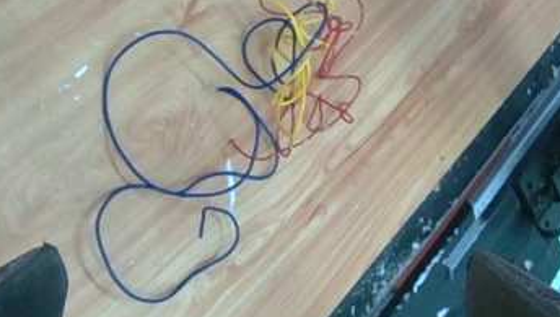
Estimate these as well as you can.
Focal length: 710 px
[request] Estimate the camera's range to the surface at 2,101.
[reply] Maybe 0.323 m.
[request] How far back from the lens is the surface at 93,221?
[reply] Roughly 0.348 m from the viewpoint.
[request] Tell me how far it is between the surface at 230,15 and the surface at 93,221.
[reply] About 0.143 m apart.
